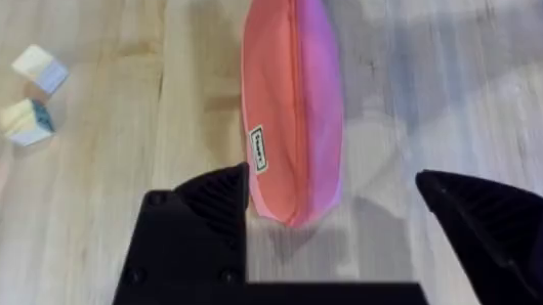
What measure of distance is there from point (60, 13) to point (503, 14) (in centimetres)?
46.5

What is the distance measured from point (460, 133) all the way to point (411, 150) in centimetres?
5.1

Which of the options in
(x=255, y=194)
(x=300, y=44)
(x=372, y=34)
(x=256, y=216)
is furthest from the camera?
(x=372, y=34)

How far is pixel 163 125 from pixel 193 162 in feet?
0.157

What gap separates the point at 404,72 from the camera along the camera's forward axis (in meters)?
0.379

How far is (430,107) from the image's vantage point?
1.209 feet

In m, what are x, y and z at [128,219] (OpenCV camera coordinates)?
(-0.129, 0.061, 0.330)

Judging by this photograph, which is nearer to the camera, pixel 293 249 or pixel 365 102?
pixel 293 249

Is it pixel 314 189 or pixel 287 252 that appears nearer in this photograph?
pixel 314 189

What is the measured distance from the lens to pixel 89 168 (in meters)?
0.342

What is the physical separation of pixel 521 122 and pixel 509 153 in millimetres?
35

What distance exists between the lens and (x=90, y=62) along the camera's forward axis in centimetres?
37.2

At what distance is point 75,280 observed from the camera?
1.033 ft

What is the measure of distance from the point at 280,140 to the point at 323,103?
0.040m

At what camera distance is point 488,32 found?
39.5cm

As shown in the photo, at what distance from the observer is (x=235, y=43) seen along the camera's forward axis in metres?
0.383

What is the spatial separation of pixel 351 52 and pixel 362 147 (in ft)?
0.333

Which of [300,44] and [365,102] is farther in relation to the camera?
[365,102]

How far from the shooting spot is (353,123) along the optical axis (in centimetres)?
36.2

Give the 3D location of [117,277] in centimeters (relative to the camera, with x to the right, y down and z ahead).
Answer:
(-13.4, 10.9, 31.6)

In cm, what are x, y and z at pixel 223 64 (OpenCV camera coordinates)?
(-4.8, -8.8, 37.5)

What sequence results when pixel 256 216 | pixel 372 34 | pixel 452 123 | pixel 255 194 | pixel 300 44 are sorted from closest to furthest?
1. pixel 300 44
2. pixel 255 194
3. pixel 256 216
4. pixel 452 123
5. pixel 372 34

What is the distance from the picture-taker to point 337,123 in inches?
11.05
